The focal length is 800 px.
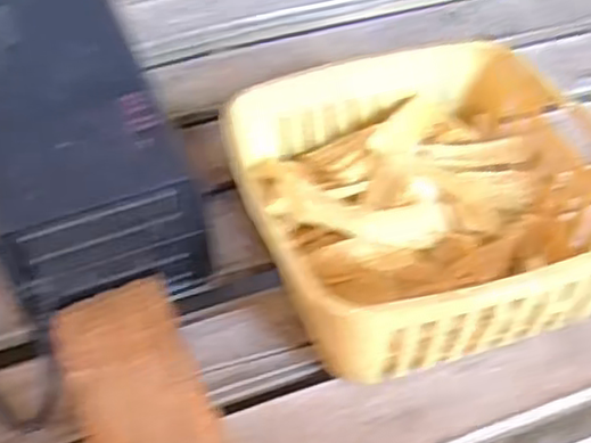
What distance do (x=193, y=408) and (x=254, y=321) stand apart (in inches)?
2.80

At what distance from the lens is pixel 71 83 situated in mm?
440

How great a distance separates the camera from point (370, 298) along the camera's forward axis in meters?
0.40

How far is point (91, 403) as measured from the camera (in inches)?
14.90

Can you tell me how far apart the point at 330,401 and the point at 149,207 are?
0.437 ft

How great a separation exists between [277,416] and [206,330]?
61mm

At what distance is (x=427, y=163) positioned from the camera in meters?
0.45

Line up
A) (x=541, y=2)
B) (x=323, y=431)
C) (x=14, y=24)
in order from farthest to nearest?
(x=541, y=2)
(x=14, y=24)
(x=323, y=431)

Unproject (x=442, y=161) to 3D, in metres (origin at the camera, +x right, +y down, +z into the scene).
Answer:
(0.084, -0.034, 0.453)

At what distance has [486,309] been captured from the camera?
1.211 feet

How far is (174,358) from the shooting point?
0.40 meters

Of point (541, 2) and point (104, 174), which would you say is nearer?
point (104, 174)

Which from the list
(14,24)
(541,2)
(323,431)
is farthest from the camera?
(541,2)

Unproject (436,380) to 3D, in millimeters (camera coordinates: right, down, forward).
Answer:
(72, 82, 405)

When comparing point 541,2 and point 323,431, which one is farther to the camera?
point 541,2

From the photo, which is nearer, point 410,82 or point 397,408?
point 397,408

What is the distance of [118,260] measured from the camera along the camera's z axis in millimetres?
416

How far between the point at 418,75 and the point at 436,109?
0.02m

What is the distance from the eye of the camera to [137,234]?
40.5 cm

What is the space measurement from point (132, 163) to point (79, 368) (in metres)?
0.10

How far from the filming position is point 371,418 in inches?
15.44

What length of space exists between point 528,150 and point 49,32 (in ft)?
0.94

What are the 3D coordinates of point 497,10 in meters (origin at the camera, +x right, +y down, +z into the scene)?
(0.163, -0.170, 0.641)
